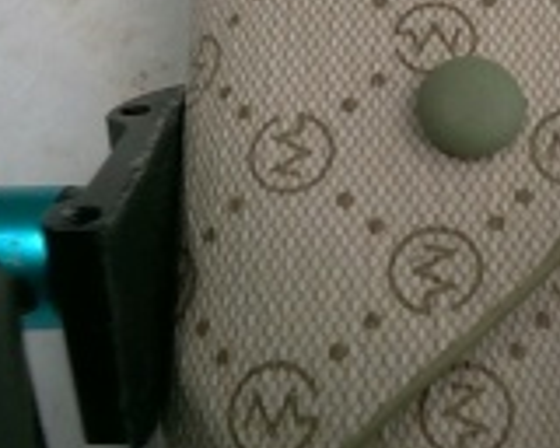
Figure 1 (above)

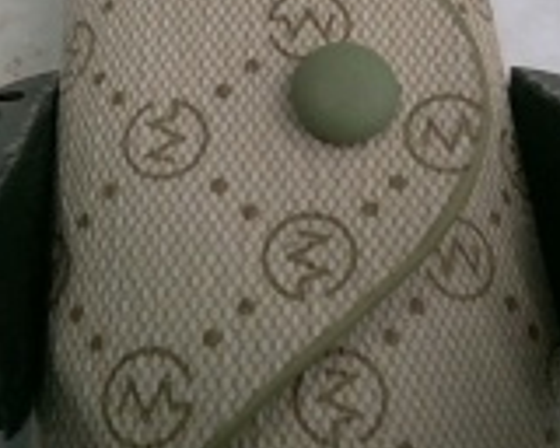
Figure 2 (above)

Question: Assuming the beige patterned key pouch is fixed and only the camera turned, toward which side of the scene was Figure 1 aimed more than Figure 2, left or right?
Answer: Left

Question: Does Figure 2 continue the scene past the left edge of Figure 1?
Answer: No

